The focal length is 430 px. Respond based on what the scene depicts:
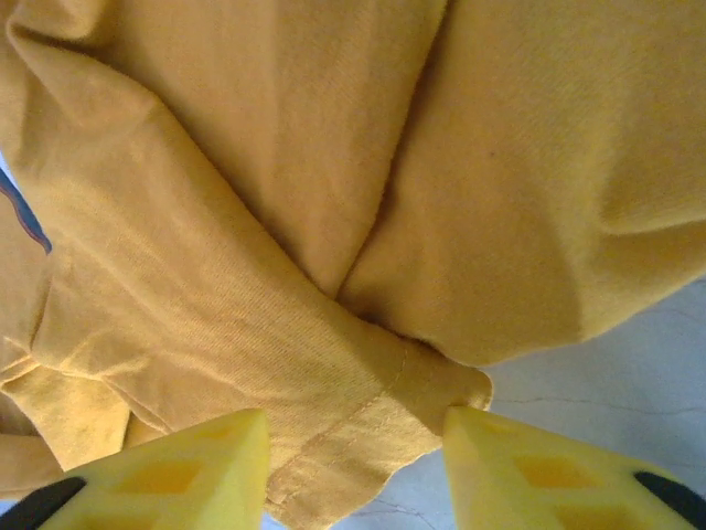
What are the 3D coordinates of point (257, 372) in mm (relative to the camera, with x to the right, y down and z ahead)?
(-21, 25, 102)

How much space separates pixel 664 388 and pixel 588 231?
0.03 meters

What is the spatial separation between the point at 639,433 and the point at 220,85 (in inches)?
4.26

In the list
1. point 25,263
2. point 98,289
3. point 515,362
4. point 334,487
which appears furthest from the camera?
point 25,263

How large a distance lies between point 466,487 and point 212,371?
6.8 centimetres

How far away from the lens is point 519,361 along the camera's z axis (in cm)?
8.6

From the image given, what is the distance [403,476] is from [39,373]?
0.16 metres

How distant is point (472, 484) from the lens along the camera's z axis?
77mm

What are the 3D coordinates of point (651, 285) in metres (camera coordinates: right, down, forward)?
(0.049, 0.003, 0.069)

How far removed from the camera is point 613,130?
63 millimetres

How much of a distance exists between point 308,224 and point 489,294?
0.04 m

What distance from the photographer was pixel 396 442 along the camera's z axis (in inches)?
3.88

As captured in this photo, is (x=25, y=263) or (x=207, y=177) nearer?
(x=207, y=177)

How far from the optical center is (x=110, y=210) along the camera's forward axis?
109mm

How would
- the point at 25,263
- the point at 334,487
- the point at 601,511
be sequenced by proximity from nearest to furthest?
1. the point at 601,511
2. the point at 334,487
3. the point at 25,263

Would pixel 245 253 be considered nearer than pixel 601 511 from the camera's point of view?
No

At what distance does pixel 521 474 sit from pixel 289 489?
68 mm

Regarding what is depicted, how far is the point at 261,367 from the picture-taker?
10.0 cm

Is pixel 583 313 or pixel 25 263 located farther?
pixel 25 263

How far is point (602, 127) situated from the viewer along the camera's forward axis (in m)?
0.06

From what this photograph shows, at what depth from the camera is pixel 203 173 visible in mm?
96

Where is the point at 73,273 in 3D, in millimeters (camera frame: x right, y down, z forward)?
(-88, 2, 138)

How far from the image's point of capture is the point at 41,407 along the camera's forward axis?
179 mm
